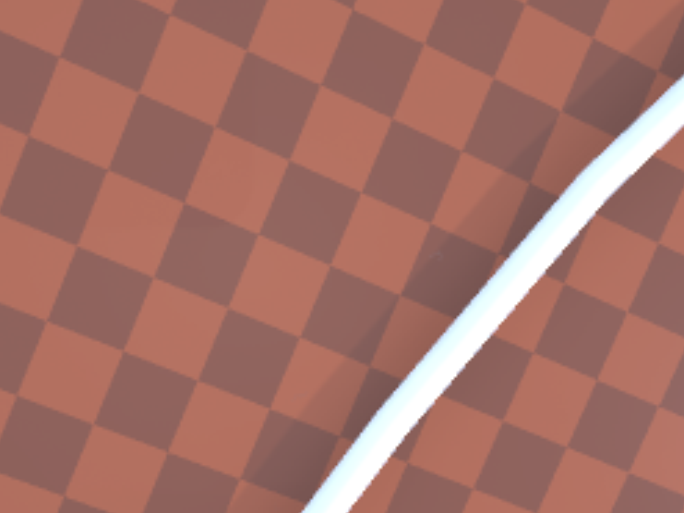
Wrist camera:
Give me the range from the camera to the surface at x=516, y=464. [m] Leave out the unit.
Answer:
0.190
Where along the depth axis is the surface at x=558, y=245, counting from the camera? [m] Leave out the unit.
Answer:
0.183
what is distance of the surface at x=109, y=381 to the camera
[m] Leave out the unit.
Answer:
0.175
